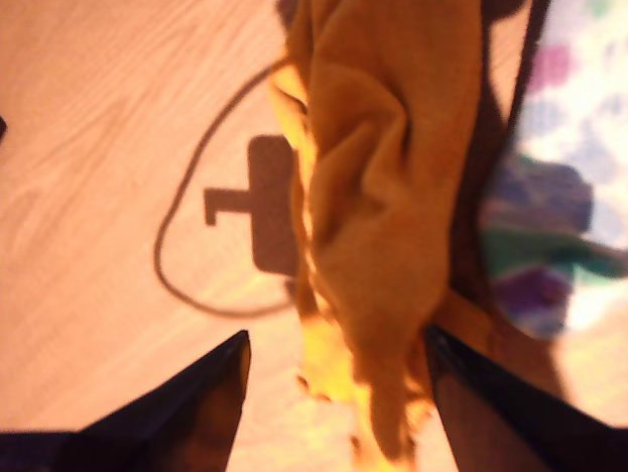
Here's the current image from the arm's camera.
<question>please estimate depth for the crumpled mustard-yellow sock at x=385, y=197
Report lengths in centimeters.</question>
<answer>roughly 14.6 centimeters</answer>
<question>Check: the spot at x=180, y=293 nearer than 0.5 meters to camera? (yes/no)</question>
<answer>yes</answer>
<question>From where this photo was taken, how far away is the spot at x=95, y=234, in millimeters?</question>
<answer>roughly 258 millimeters</answer>
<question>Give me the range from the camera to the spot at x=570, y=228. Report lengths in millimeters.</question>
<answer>roughly 162 millimeters</answer>
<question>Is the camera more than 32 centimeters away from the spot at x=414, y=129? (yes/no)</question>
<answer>no</answer>
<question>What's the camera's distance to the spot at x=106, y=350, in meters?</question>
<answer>roughly 0.275 meters</answer>
